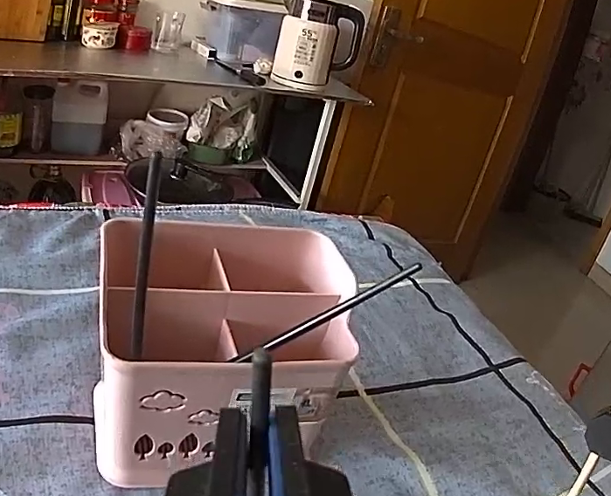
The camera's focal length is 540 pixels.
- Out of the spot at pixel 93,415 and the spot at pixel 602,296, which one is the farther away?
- The spot at pixel 602,296
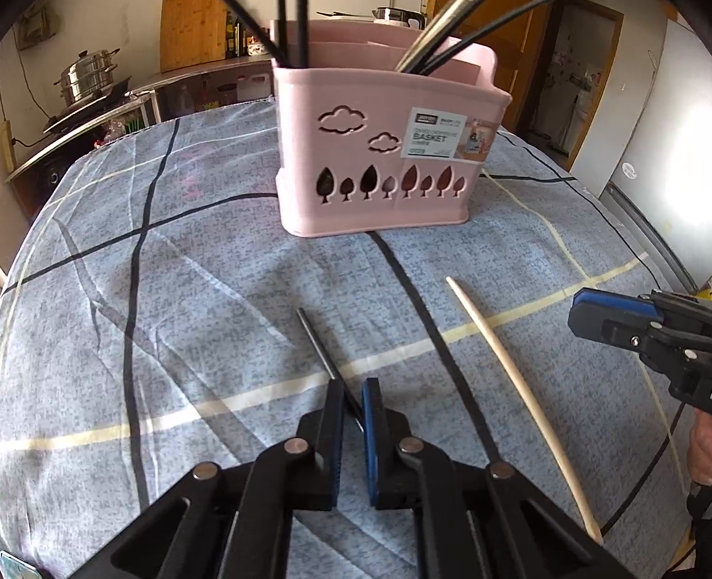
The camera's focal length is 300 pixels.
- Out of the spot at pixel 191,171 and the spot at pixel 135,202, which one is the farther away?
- The spot at pixel 191,171
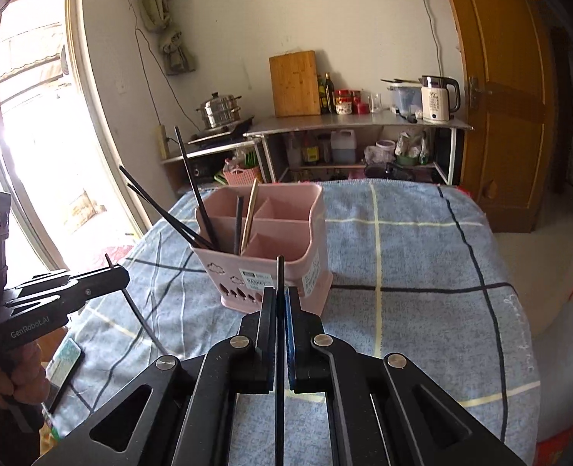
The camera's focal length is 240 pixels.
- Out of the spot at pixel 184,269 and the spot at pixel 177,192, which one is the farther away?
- The spot at pixel 177,192
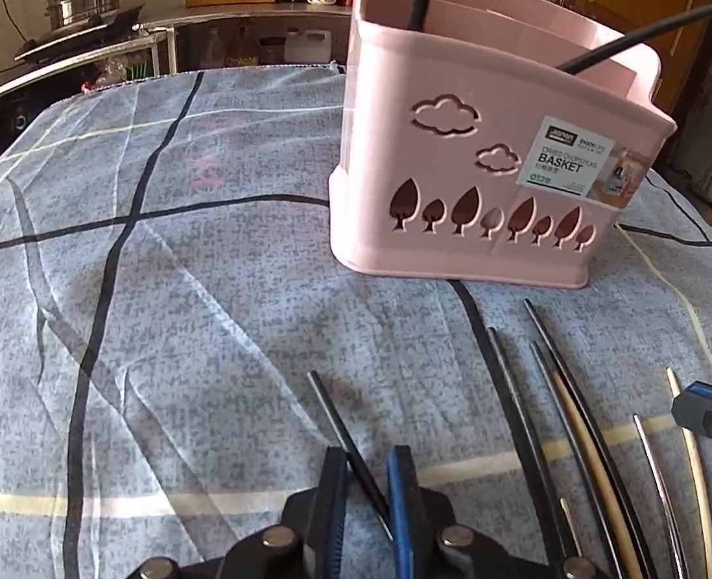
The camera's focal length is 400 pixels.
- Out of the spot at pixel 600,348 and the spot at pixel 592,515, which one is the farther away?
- The spot at pixel 600,348
